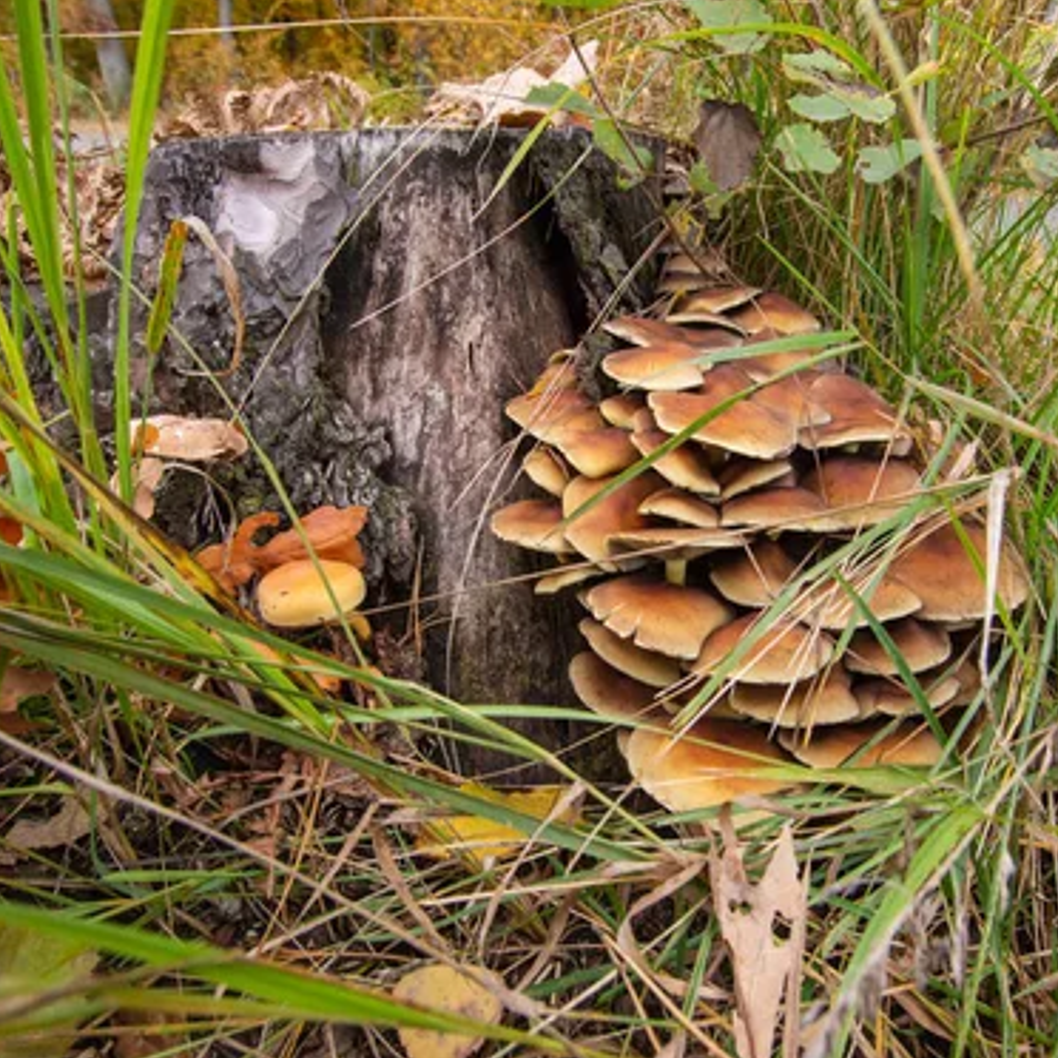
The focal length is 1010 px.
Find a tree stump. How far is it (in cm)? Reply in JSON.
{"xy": [391, 359], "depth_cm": 45.3}
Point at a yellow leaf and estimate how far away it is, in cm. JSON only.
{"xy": [493, 831], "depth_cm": 35.8}
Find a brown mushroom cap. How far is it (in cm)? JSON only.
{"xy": [703, 763], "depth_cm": 36.5}
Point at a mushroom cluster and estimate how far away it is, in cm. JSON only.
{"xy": [749, 544], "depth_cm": 39.9}
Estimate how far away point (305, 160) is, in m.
0.438
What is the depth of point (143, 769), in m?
0.338
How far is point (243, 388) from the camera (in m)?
0.435
